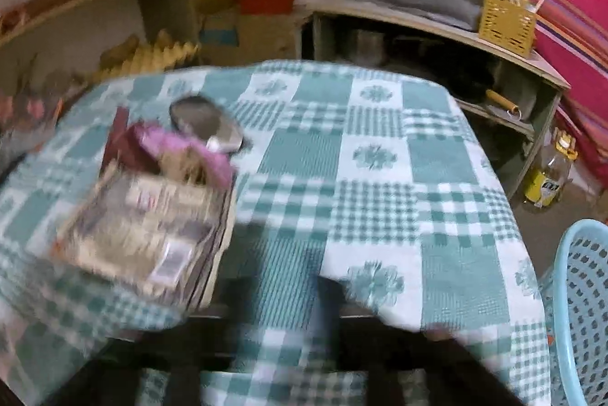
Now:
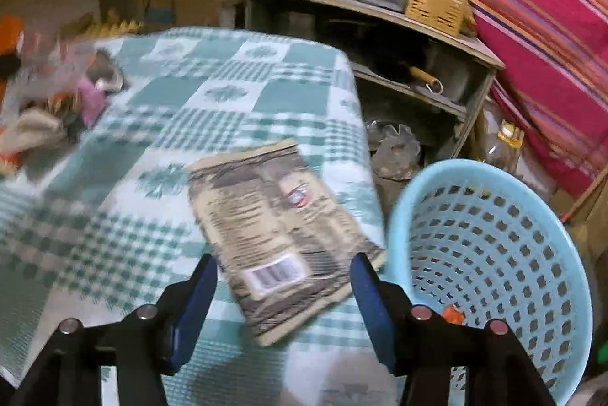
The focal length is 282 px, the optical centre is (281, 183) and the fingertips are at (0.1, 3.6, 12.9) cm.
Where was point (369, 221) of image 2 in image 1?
[536, 296]
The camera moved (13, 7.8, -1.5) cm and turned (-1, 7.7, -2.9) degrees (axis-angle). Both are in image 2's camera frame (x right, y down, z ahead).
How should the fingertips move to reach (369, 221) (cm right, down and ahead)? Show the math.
Same point in image 1: (536, 296)
Lens distortion: too large to triangulate
Depth by eye ~ 19.5 cm
Right of the camera ~ 6.3 cm
Down from the camera ~ 2.7 cm
Offset = (right, down, depth) - fingertips = (6.3, 2.7, 19.5) - (0.1, 3.6, 12.9) = (6.2, -0.9, 6.6) cm
Would the fingertips close on that exact spot? no
